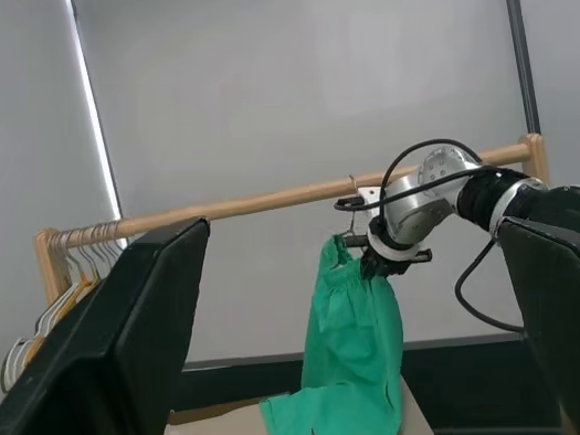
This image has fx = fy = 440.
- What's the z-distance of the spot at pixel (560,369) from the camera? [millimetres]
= 81
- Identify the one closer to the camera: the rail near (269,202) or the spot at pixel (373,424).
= spot at pixel (373,424)
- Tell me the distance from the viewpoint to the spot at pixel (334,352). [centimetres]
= 61.5
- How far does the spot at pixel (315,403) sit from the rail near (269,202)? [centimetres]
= 29.5
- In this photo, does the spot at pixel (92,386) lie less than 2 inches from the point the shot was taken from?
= No.
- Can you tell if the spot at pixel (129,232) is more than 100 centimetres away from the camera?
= No.
